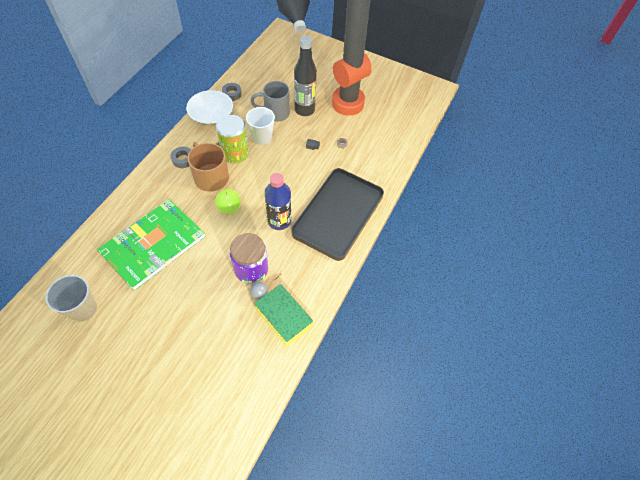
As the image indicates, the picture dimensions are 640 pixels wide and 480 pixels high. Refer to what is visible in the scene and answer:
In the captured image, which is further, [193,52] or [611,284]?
[193,52]

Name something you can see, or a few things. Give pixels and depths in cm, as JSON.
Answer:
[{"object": "bowl", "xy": [209, 106], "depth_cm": 137.2}, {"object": "bottle", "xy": [305, 79], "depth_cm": 125.8}]

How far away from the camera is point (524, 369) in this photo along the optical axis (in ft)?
5.86

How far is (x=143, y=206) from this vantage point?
3.918 feet

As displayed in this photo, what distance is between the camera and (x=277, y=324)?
1.01m

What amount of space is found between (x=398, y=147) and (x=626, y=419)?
130.6cm

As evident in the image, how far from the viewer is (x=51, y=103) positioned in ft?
7.79

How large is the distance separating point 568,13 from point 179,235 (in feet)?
9.53

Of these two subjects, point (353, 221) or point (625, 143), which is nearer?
point (353, 221)

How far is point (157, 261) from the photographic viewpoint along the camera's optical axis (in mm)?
1101

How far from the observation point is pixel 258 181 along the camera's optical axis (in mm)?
1248

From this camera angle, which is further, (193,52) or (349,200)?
(193,52)

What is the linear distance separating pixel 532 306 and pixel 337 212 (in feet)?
3.69

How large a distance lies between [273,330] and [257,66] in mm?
850

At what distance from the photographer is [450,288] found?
1944 millimetres

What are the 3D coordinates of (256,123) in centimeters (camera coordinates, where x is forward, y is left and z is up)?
(130.9, 17.3, 31.7)

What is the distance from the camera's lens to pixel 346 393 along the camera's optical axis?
1716mm

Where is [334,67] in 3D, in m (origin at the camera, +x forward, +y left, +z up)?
(1.286, -0.039, 0.462)
